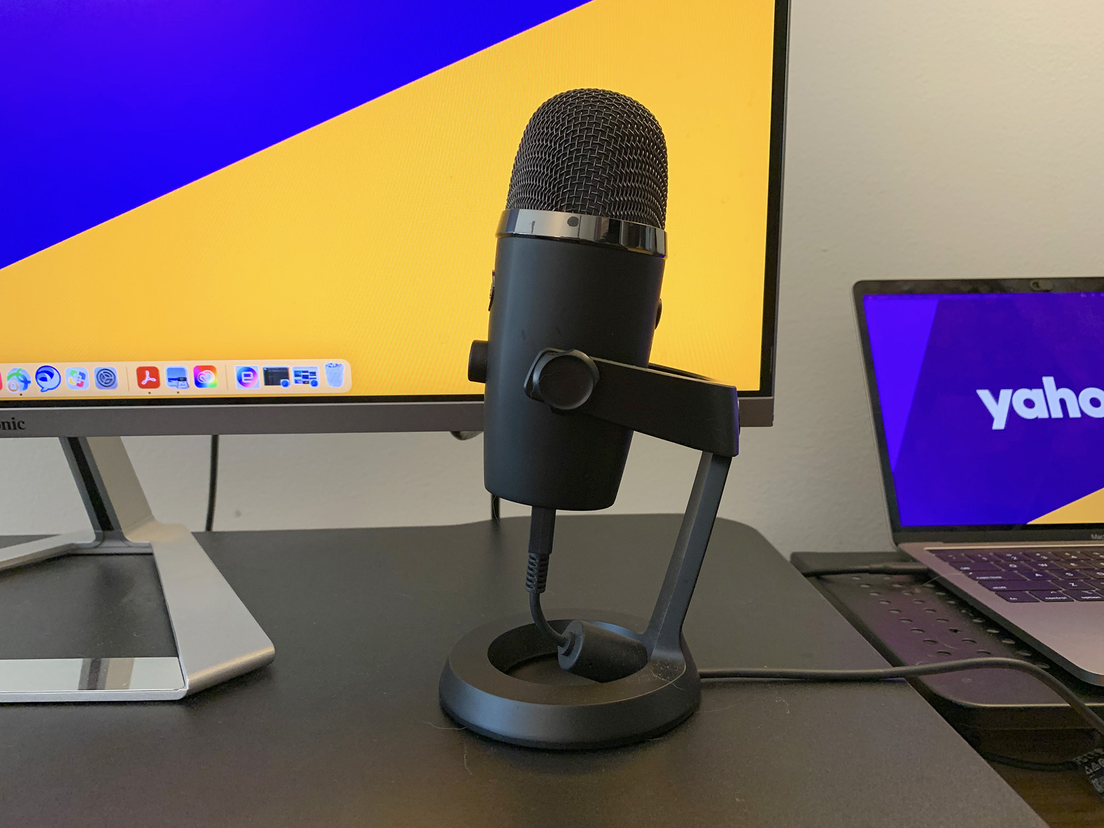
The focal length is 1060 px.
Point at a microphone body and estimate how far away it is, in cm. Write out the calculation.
Location: (561, 319)
Edges: (539, 505), (581, 242)
Size in pixels = √((581 − 539)² + (505 − 242)²) = 266 px
Actual size ≈ 9.2 cm
Distance from the camera = focal length × actual size / size in pixels = 1060 × 9.2 / 266 = 36.7 cm
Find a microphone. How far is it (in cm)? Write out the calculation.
Location: (585, 425)
Edges: (581, 743), (590, 89)
Size in pixels = √((590 − 581)² + (743 − 89)²) = 654 px
Actual size ≈ 22.7 cm
Distance from the camera = focal length × actual size / size in pixels = 1060 × 22.7 / 654 = 36.8 cm
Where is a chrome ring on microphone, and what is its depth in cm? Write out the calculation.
Location: (583, 230)
Edges: (501, 219), (664, 241)
Size in pixels = √((664 − 501)² + (241 − 219)²) = 164 px
Actual size ≈ 5.6 cm
Distance from the camera = focal length × actual size / size in pixels = 1060 × 5.6 / 164 = 36.2 cm
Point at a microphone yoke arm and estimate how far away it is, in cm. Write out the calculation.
Location: (639, 399)
Edges: (529, 370), (739, 425)
Size in pixels = √((739 − 529)² + (425 − 370)²) = 217 px
Actual size ≈ 7.5 cm
Distance from the camera = focal length × actual size / size in pixels = 1060 × 7.5 / 217 = 36.6 cm
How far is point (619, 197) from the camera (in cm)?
36.1
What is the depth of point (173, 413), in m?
0.516
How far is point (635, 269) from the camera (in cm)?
36.3
